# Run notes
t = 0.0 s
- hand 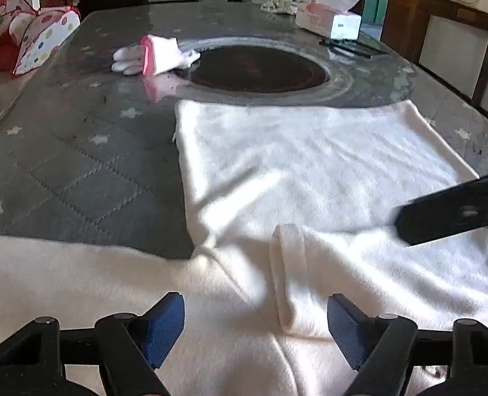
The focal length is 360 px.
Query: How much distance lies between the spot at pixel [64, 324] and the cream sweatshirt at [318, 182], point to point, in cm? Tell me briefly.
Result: Close to 21.2 cm.
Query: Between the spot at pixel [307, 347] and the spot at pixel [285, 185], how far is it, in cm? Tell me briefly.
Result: Around 13.9 cm, point to point.
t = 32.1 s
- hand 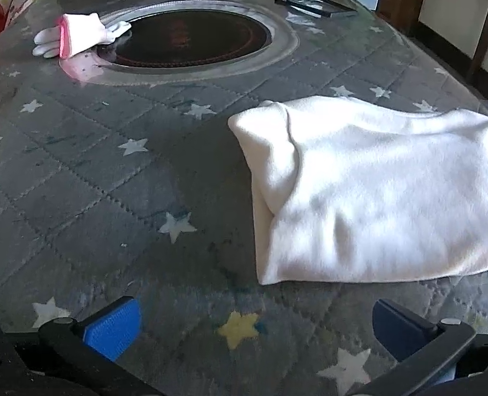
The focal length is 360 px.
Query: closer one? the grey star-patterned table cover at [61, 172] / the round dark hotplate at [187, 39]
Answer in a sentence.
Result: The nearer one is the grey star-patterned table cover.
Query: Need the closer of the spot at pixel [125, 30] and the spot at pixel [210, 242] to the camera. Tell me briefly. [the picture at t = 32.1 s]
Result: Closer: the spot at pixel [210, 242]
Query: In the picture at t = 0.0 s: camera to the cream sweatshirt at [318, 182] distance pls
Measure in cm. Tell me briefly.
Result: Roughly 28.7 cm.
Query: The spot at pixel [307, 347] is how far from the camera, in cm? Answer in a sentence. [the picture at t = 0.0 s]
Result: That's 17.1 cm.
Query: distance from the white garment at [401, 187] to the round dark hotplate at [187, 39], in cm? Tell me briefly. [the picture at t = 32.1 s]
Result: Roughly 34.1 cm.
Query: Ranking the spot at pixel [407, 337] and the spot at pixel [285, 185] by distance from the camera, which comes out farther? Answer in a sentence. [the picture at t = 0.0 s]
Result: I'd go with the spot at pixel [285, 185].
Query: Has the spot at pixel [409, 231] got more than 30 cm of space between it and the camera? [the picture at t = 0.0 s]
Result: Nope.
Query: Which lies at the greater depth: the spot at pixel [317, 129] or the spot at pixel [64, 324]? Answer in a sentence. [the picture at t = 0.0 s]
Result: The spot at pixel [317, 129] is more distant.
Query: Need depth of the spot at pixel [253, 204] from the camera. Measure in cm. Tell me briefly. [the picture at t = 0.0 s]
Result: 25.9 cm.
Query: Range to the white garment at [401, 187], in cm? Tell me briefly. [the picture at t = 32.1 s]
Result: 22.4 cm.
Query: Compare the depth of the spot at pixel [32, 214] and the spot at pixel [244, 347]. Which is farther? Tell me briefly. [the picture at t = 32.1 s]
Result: Looks like the spot at pixel [32, 214].
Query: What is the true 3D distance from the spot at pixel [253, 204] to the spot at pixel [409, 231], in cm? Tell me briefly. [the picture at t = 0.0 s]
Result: Somewhere around 13.2 cm.
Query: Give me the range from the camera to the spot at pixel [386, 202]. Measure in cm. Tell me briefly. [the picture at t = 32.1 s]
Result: Roughly 21.2 cm.
